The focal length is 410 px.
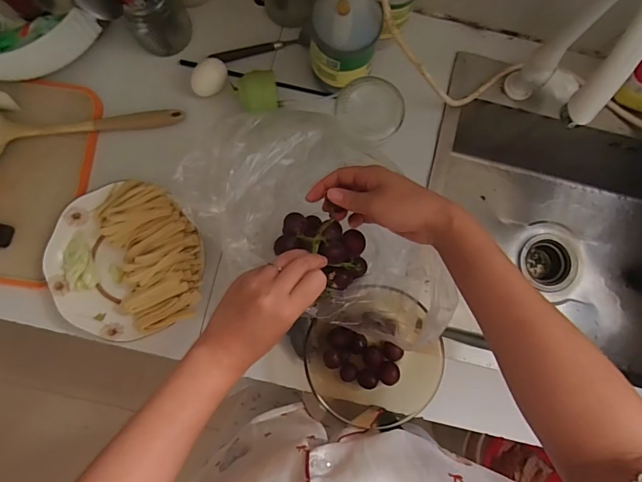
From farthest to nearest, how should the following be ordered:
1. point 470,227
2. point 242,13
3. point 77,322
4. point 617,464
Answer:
1. point 242,13
2. point 77,322
3. point 470,227
4. point 617,464

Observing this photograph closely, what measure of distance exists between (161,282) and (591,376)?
459 millimetres

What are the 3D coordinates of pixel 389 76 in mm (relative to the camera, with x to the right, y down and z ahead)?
(100, -239, 591)

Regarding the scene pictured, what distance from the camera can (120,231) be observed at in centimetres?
53.3

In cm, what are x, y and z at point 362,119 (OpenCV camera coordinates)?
(4.7, -13.7, 45.8)

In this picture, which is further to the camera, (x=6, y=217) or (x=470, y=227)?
(x=6, y=217)

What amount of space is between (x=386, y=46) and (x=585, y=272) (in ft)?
1.821

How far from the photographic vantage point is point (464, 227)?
356 mm

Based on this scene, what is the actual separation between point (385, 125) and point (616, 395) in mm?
328

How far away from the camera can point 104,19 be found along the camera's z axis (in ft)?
1.538

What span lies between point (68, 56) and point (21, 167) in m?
0.169

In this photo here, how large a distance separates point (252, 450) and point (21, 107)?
1.798 feet

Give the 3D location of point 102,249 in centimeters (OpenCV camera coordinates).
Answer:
(-30.0, 1.1, 56.2)

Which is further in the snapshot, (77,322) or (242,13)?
(242,13)

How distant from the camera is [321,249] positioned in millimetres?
432

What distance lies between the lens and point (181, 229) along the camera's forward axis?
538mm

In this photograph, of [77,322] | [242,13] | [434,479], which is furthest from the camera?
[242,13]

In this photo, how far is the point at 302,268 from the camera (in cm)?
36.9

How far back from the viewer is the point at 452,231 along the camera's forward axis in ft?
1.185

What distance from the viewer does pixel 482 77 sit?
23.50 inches

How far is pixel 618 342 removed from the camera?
728mm

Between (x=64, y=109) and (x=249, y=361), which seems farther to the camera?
(x=64, y=109)

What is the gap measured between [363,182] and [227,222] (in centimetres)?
15.1
